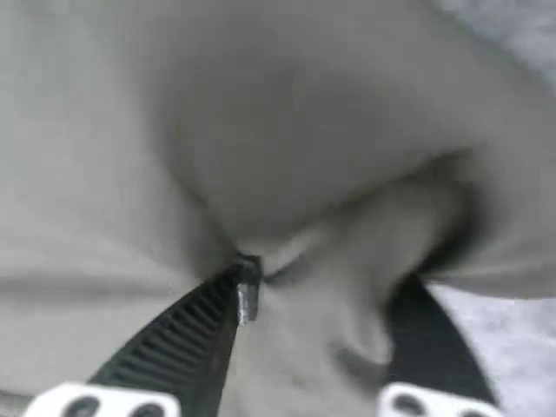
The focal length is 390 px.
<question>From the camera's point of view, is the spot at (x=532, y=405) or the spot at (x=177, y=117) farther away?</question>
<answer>The spot at (x=532, y=405) is the farther one.</answer>
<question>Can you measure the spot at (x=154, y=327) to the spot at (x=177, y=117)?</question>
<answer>Around 0.056 m.</answer>
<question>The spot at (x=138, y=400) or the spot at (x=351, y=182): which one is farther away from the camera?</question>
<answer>It would be the spot at (x=351, y=182).</answer>
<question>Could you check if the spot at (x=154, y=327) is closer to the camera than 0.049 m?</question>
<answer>Nope</answer>
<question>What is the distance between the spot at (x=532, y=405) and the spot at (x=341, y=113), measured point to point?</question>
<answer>Somewhere around 0.136 m.</answer>
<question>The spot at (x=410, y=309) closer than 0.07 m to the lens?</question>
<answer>Nope</answer>
